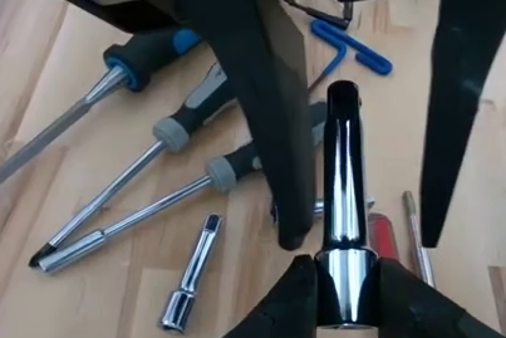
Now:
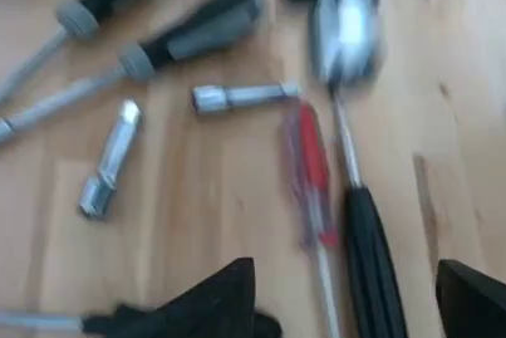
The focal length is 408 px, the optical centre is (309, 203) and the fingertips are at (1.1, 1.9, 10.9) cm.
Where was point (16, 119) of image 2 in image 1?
[109, 228]
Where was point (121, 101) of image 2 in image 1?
[204, 209]
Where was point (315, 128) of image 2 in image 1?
[390, 238]
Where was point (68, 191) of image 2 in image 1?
[149, 300]
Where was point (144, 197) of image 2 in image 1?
[220, 306]
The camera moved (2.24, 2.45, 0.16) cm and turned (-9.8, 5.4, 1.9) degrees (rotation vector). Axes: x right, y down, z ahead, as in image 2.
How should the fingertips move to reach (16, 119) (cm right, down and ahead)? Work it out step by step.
In image 1: (109, 228)
Lens distortion: small
Corrected for the turn = (109, 228) rotated by (9.8, -5.4, -1.9) degrees = (58, 165)
Parallax in y = 165 - 119 = 46 px
Pixels from centre = 165 - 203 = -38 px
Depth = (focal length * move down - pixels from centre * move ahead) / parallax = (408 * 2.45 - (-38) * 0.16) / 46 = (999.6 - (-6.08)) / 46 = 1005.68 / 46 = 21.9 cm
Right of the camera ~ -15.9 cm
Down from the camera ~ -4.6 cm
From the fingertips = (right, down, depth) - fingertips = (-15.9, -4.6, 21.9) - (1.1, 1.9, 10.9) = (-17.0, -6.5, 11.0) cm
Would the fingertips close on that exact spot? no
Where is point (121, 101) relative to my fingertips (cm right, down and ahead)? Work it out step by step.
In image 1: (204, 209)
Lens distortion: small
Corrected for the turn = (204, 209) rotated by (9.8, -5.4, -1.9) degrees = (159, 142)
Parallax in y = 142 - 101 = 41 px
Pixels from centre = 142 - 203 = -61 px
Depth = (focal length * move down - pixels from centre * move ahead) / parallax = (408 * 2.45 - (-61) * 0.16) / 41 = (999.6 - (-9.76)) / 41 = 1009.36 / 41 = 24.6 cm
Right of the camera ~ -11.5 cm
Down from the camera ~ -6.2 cm
From the fingertips = (right, down, depth) - fingertips = (-11.5, -6.2, 24.6) - (1.1, 1.9, 10.9) = (-12.6, -8.1, 13.7) cm
Would the fingertips close on that exact spot? no
